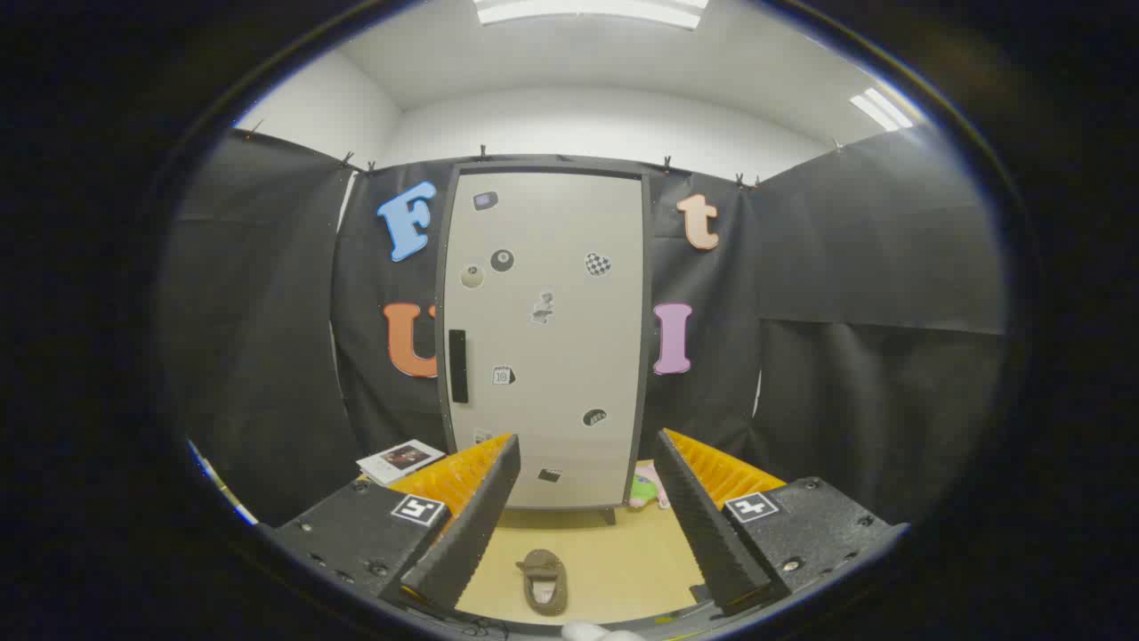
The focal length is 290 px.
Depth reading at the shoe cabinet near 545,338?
511 millimeters
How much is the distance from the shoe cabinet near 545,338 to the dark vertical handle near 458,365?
166 millimeters
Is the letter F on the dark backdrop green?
No, the letter F is blue.
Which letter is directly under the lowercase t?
The pink letter I
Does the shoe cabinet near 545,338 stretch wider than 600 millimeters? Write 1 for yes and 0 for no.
0
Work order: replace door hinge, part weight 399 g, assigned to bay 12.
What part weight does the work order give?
The work order gives a part weight of 399 g.
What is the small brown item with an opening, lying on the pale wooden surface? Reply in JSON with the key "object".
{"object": "shoe"}
